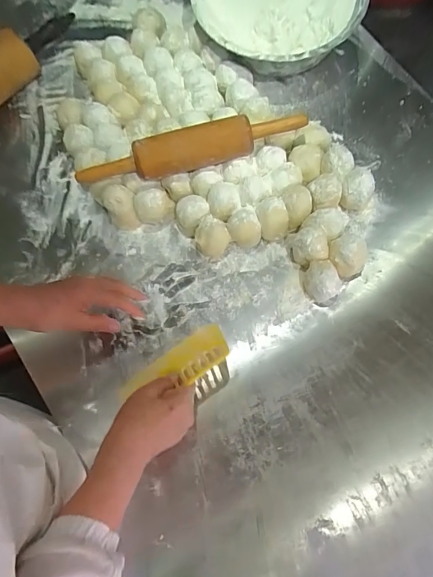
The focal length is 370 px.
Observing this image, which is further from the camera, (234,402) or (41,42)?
(41,42)

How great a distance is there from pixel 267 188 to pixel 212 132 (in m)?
0.108

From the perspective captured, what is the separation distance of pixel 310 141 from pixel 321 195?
0.100 m

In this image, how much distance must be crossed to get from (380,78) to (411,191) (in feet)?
0.772

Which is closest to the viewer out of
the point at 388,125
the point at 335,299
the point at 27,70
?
the point at 335,299

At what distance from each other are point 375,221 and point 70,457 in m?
0.551

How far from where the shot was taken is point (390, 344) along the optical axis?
1.708 ft

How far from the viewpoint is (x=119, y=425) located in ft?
1.263

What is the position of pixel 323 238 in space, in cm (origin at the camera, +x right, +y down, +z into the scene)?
(15.6, -7.0, 53.7)

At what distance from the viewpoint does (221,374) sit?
53.5 cm

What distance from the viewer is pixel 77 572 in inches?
11.08

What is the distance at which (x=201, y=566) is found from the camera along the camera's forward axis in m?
0.446

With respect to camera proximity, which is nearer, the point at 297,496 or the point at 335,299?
the point at 297,496

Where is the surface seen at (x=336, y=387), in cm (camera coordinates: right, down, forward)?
(17.3, 14.2, 50.4)

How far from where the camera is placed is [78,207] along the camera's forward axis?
0.658 m

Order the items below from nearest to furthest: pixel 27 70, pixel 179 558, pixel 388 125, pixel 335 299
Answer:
pixel 179 558 < pixel 335 299 < pixel 388 125 < pixel 27 70

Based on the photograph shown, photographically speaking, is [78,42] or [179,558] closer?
[179,558]

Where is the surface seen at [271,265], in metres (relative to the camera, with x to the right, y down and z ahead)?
(0.087, -0.033, 0.579)

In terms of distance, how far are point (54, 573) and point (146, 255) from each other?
1.418ft

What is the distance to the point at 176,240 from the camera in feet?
2.005

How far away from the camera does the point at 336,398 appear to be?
0.499 meters

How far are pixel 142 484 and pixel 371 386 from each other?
13.64 inches

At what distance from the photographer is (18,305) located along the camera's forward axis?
429mm
